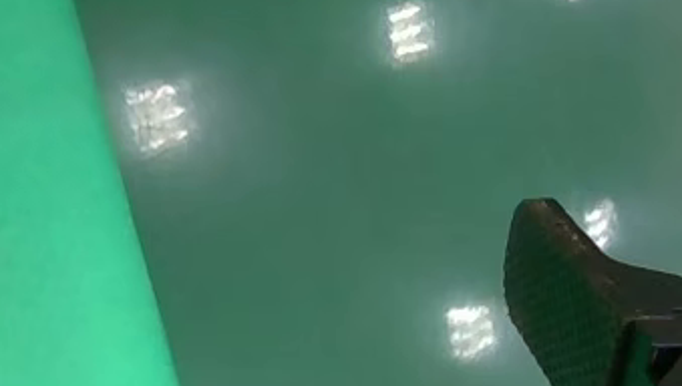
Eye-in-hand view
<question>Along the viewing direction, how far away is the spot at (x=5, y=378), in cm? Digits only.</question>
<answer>38.5</answer>
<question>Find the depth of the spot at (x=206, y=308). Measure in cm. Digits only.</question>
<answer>47.9</answer>
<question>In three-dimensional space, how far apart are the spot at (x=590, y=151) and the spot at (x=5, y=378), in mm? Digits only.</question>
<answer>528</answer>
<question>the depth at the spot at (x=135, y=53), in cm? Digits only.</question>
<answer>44.1</answer>
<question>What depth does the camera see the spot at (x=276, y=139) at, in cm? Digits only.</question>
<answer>51.7</answer>
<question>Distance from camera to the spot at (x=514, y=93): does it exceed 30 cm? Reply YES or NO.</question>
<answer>YES.</answer>
